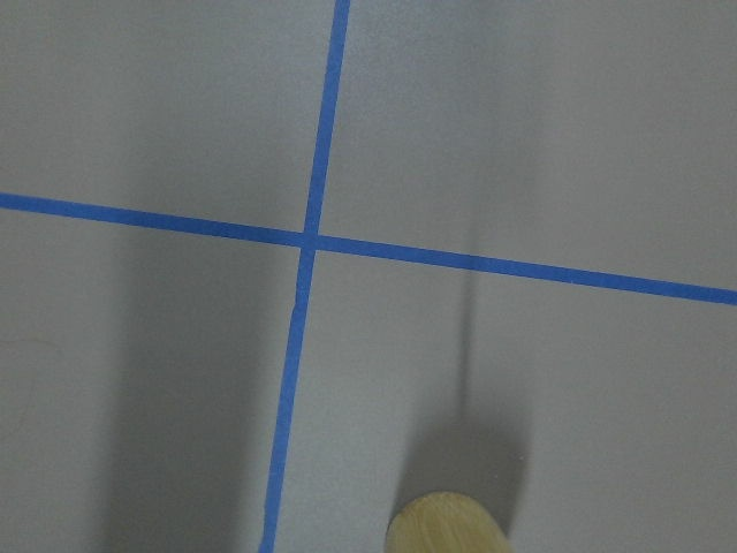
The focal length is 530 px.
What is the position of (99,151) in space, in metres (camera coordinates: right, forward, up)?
(-0.180, 0.355, 0.082)

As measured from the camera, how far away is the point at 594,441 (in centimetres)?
37.0

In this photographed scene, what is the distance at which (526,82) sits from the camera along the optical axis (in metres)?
0.368

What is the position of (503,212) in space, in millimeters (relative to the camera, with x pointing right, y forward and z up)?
(92, 367, 43)

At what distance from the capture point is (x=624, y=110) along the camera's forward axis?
0.371 metres

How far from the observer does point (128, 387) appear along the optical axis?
0.356m

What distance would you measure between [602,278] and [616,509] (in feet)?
0.530

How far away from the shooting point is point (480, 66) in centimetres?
36.7

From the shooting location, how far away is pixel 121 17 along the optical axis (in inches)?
14.03

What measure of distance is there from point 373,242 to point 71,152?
0.689 feet

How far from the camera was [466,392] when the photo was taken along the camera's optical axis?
14.40 inches

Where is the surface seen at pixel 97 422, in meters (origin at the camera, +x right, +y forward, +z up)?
(-0.182, 0.355, -0.098)

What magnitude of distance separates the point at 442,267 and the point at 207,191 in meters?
0.167

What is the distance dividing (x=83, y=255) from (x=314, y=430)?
19.4 centimetres

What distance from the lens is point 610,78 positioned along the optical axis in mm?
371

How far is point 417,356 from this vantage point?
1.195ft

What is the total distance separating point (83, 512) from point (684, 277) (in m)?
0.441

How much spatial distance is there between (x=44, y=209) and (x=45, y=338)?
0.086m
